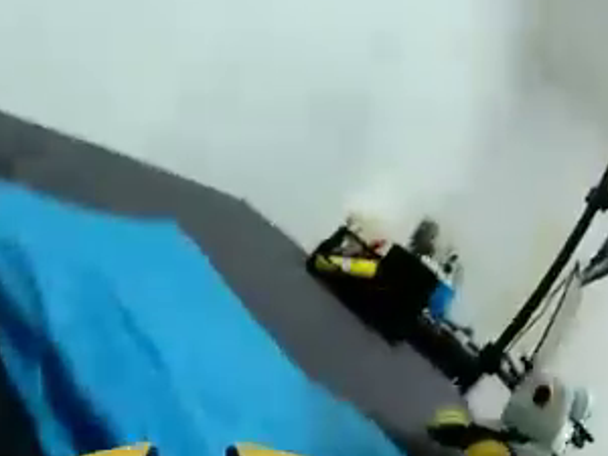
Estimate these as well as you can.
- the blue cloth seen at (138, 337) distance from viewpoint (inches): 9
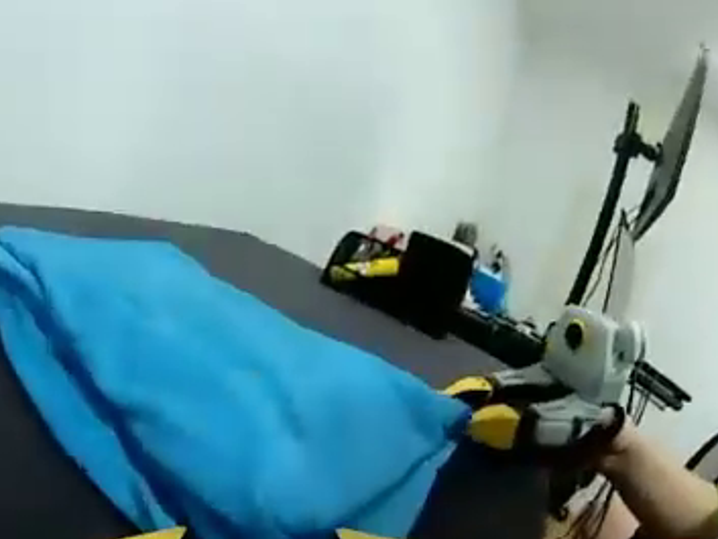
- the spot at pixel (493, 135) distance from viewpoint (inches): 91
